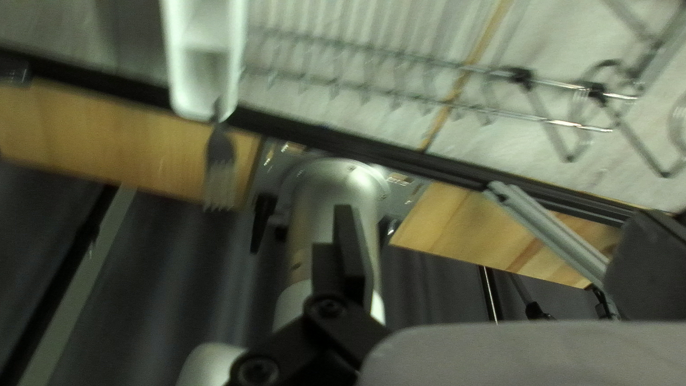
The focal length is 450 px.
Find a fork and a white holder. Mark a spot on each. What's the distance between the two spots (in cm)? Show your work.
Fork: pixel (219, 166), depth ≈ 50.8 cm
White holder: pixel (203, 59), depth ≈ 32.5 cm
Gap across the image ≈ 5.7 cm
Depth gap = 50.8 - 32.5 = 18.3 cm
Straight-line distance = √(gap across the image² + depth gap²) = √(5.7² + 18.3²) = 19.2 cm
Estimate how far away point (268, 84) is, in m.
0.425
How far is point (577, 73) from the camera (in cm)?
40.0
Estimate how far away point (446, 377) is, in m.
0.072
